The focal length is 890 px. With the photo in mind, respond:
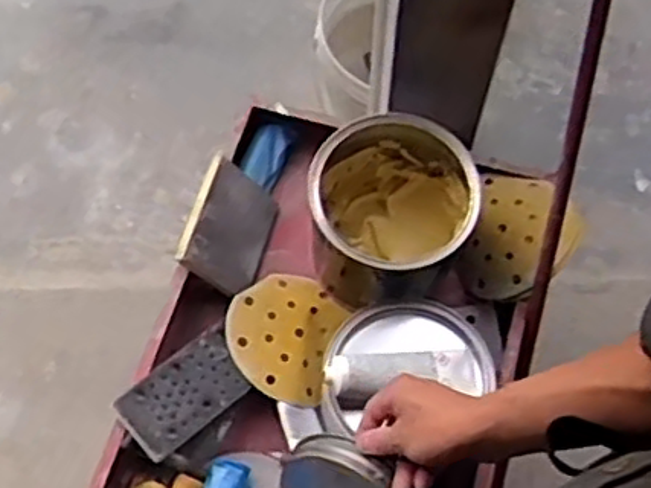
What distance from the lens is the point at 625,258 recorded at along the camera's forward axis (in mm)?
1628

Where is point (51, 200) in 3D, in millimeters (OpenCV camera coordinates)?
(-516, -82, 1663)

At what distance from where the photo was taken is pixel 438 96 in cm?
86.3

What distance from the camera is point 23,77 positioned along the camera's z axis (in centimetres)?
174.7

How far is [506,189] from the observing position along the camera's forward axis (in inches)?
35.58

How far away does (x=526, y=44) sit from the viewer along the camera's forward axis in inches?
69.40

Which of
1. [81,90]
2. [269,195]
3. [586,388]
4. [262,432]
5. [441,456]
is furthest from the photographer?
[81,90]

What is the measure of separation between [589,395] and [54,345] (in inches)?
47.46

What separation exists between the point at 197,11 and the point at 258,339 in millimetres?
1137

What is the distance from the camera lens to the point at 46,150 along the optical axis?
1680 mm

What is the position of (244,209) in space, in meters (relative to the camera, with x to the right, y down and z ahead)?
(-0.082, -0.035, 0.909)

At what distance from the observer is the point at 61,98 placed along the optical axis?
1.72m

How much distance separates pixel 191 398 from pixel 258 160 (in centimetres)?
26.4

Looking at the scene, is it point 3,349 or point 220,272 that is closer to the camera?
point 220,272

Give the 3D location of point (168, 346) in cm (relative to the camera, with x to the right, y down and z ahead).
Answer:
(-15.3, 10.0, 86.3)

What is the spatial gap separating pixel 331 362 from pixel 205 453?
0.554ft

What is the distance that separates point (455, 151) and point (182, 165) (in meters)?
0.98

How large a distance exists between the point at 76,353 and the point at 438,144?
96.7cm

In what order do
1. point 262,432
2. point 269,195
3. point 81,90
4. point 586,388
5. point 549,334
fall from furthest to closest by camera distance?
1. point 81,90
2. point 549,334
3. point 269,195
4. point 262,432
5. point 586,388

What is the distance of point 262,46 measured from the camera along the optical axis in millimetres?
1780

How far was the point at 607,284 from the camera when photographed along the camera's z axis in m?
1.60

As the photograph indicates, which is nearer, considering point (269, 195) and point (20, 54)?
point (269, 195)

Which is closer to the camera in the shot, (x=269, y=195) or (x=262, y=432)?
(x=262, y=432)
